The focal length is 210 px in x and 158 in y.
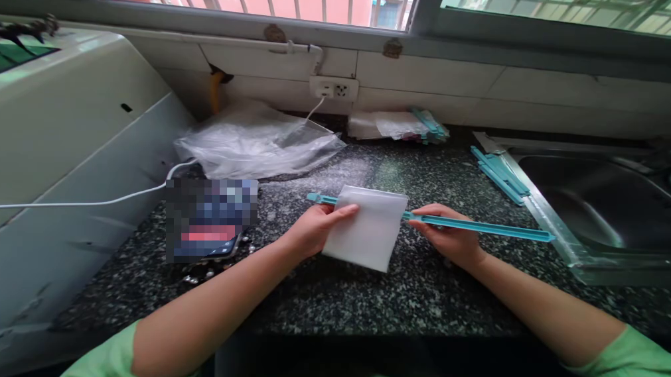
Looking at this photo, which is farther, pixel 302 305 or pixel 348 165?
pixel 348 165

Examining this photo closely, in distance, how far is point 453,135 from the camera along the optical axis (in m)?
0.533

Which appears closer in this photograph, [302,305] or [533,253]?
[302,305]

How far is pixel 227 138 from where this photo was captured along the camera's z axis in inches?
18.70

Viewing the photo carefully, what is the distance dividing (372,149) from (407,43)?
295mm

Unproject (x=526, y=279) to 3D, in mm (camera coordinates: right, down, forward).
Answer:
(234, 148, 240)

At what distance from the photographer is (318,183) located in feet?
1.353

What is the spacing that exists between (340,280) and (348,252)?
54 millimetres

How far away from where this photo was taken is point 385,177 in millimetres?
425

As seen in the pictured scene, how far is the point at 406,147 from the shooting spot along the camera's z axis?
1.610 ft

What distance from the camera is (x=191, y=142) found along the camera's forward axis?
0.443 metres

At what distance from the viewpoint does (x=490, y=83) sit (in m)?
0.443

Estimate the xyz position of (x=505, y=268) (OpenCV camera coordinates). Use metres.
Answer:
(0.213, 0.135, 0.249)

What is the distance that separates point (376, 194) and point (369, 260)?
0.384ft

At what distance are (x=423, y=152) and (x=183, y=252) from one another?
50.4 cm

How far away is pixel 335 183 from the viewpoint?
0.412 meters

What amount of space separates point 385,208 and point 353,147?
271mm

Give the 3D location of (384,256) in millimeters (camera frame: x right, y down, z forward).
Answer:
(66, 120, 282)

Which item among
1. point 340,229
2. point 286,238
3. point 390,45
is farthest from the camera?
point 390,45

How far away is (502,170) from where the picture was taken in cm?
43.0

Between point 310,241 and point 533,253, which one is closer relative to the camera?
point 310,241

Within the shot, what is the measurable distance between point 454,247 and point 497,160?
361 millimetres

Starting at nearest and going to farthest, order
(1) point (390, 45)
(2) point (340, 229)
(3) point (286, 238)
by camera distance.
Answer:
(3) point (286, 238)
(2) point (340, 229)
(1) point (390, 45)
